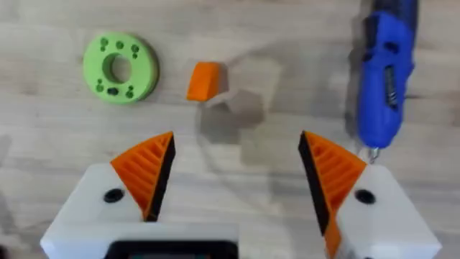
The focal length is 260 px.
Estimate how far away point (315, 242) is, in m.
0.375
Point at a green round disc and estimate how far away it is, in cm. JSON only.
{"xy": [113, 44], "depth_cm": 31.8}
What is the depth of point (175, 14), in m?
0.328
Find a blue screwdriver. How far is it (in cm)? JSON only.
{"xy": [390, 24], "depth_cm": 28.1}
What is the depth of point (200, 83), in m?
0.266
